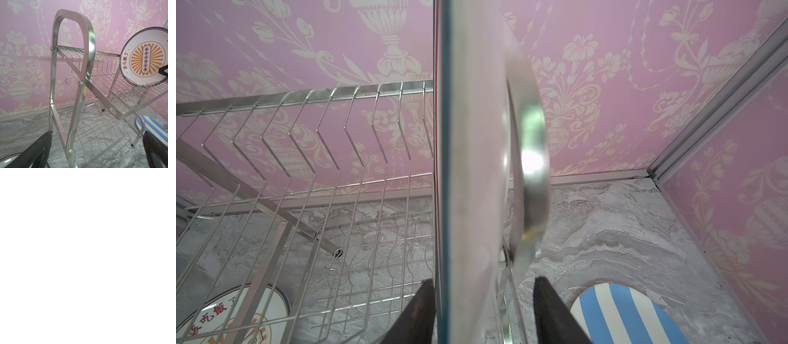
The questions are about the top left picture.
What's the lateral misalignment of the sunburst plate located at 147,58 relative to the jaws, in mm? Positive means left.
-186
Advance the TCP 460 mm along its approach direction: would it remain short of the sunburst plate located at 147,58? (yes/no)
no
